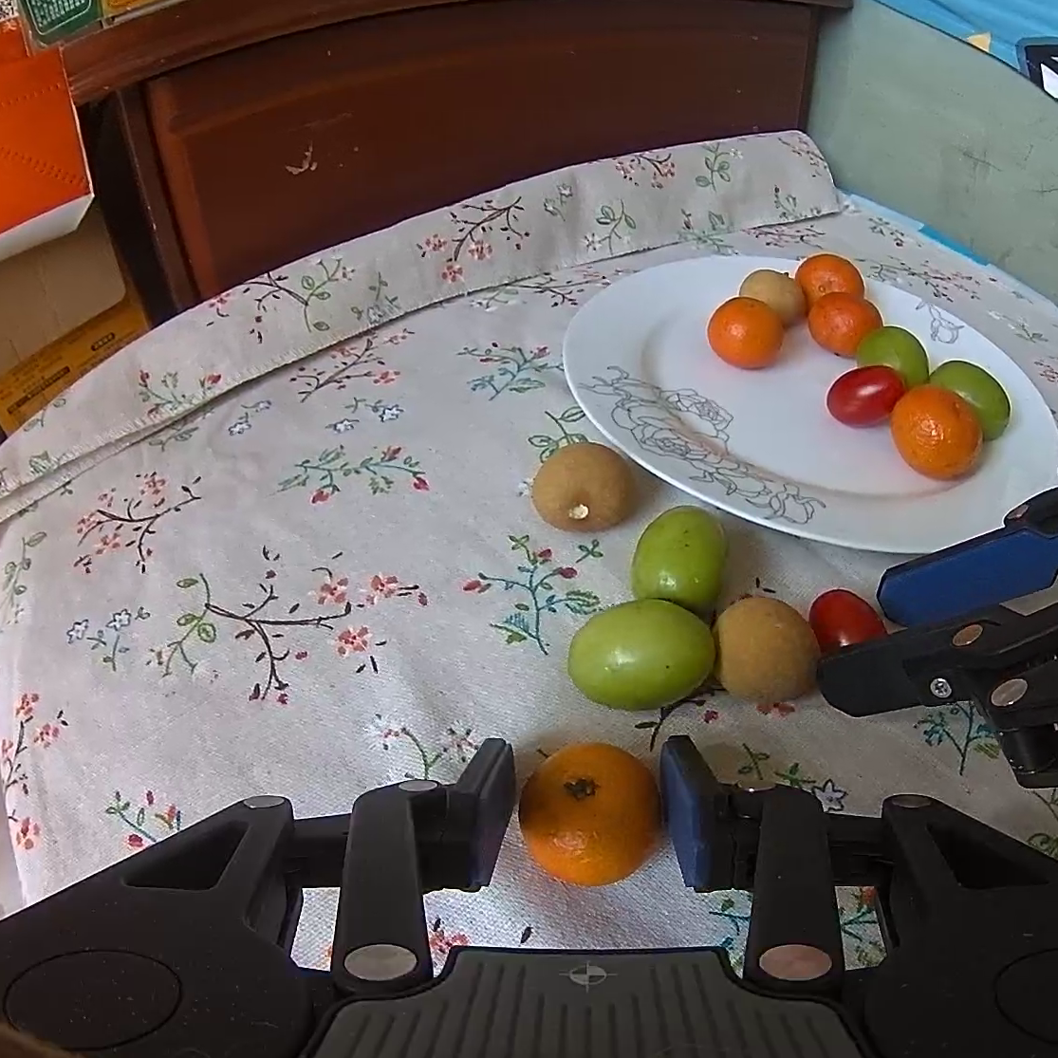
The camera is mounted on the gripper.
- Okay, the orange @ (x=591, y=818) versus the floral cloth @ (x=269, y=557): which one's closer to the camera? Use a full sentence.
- Of the orange @ (x=591, y=818) and the floral cloth @ (x=269, y=557), the camera is closer to the orange.
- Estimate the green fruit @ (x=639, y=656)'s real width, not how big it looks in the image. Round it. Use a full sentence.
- Edge to edge, the green fruit @ (x=639, y=656) spans 4 centimetres.
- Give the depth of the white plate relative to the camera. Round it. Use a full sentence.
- The white plate has a depth from the camera of 24 centimetres.
